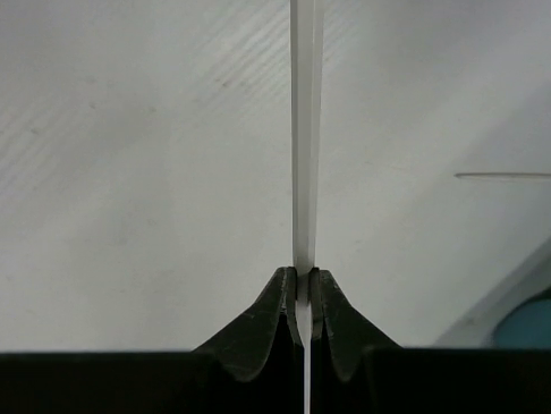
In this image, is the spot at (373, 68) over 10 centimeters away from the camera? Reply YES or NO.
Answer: YES
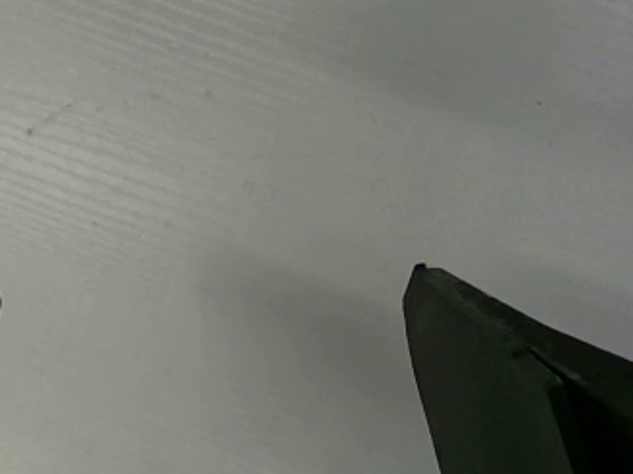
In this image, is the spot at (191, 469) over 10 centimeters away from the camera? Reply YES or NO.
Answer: YES
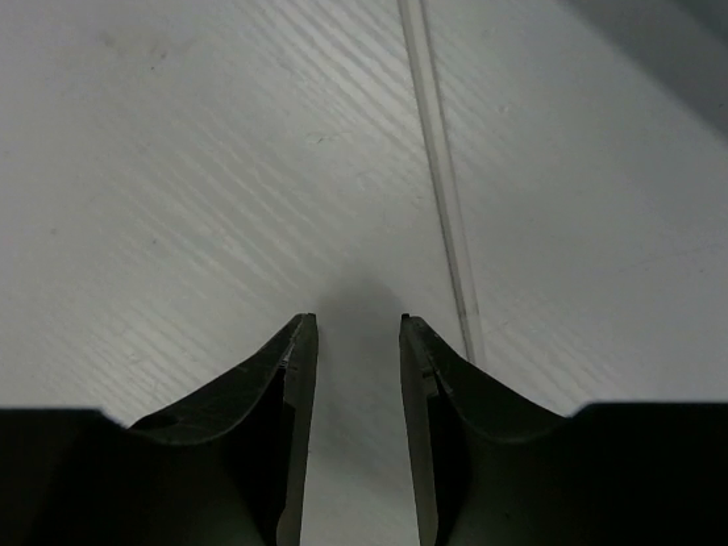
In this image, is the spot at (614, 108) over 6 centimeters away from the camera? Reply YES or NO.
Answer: YES
